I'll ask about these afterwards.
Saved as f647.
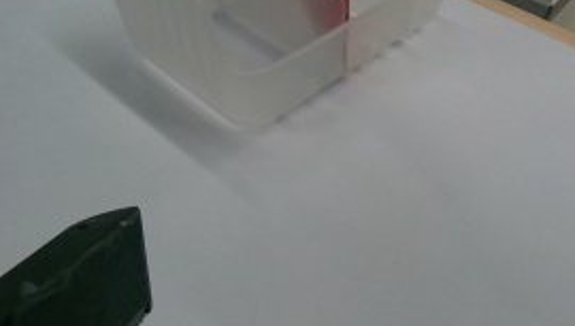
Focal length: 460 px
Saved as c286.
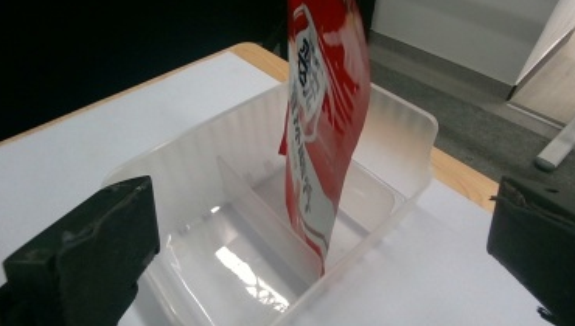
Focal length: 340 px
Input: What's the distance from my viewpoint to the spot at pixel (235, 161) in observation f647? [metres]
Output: Roughly 0.273 m
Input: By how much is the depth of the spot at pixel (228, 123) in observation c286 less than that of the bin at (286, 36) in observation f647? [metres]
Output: 0.053 m
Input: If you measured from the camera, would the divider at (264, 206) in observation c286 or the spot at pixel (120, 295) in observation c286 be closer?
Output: The spot at pixel (120, 295) in observation c286
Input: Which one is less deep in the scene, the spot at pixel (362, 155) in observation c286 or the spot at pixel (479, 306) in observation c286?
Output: The spot at pixel (479, 306) in observation c286
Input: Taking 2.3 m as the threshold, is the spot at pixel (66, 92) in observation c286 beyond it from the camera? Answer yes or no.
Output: No
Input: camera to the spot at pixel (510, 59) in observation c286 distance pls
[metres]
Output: Roughly 1.359 m
